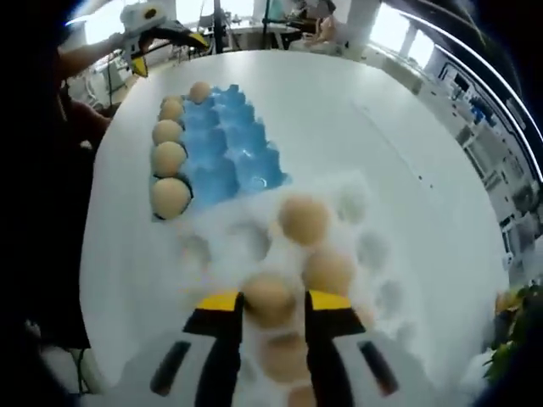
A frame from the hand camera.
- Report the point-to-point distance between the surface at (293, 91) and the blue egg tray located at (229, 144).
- 0.228 m
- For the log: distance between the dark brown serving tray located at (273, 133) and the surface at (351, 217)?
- No dark brown serving tray visible
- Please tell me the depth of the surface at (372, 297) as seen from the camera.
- 0.127 m
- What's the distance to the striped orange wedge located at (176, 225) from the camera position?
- Not in this picture
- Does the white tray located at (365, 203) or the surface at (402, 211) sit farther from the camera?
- The surface at (402, 211)
